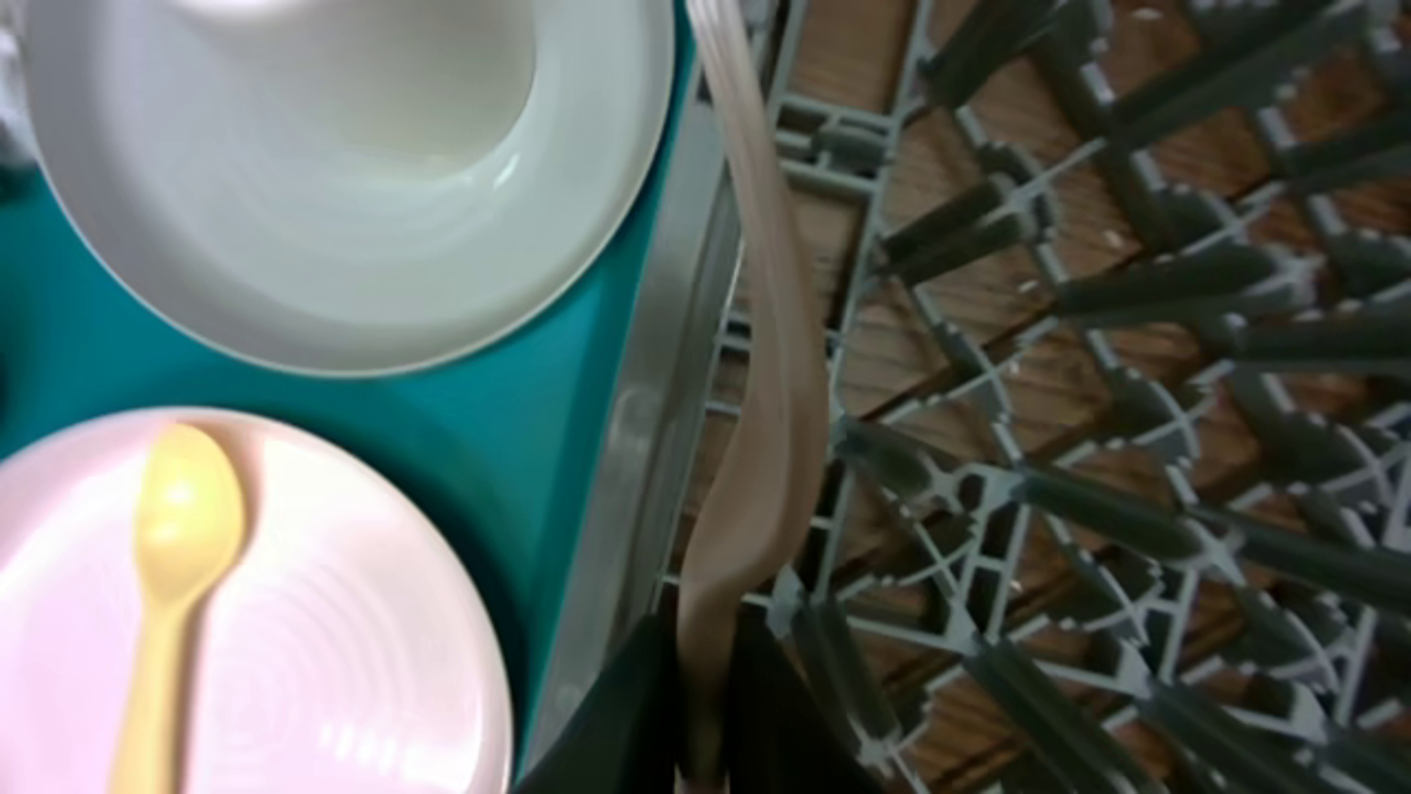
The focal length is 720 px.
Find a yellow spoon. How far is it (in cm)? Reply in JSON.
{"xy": [188, 532], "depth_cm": 21.8}
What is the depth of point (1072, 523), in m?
0.204
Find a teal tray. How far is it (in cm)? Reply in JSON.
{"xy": [477, 431], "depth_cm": 22.1}
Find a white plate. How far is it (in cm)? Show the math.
Position in the image: (336, 267)
Endpoints: (54, 188), (638, 188)
Size in pixels = 638 − 54 = 584 px
Physical size ≈ 16.8 cm
Depth = focal length × physical size / size in pixels = 720 × 16.8 / 584 = 20.7 cm
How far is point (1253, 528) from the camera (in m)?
0.203
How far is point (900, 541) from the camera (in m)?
0.209
